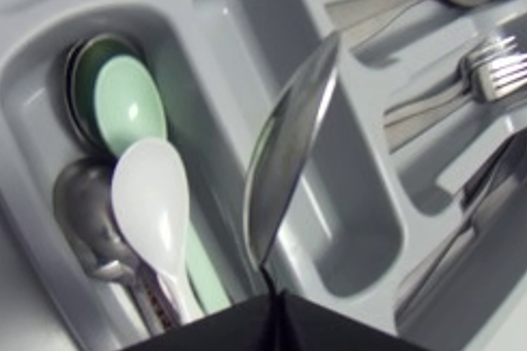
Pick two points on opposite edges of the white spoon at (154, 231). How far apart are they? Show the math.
Real span ≈ 2.0 cm
Opposite edges: (124, 234), (186, 228)
Apparent span = √((186 - 124)² + (234 - 228)²) = 62 px
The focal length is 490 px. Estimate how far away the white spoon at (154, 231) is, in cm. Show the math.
Distance from the camera = focal length · real span / apparent span = 490 · 2.0 / 62 = 15.8 cm
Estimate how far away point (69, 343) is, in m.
0.151
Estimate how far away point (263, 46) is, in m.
0.186
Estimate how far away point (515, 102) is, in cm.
29.6
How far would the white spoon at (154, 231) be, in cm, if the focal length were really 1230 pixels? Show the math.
Distance from the camera = focal length · real span / apparent span = 1230 · 2.0 / 62 = 39.7 cm
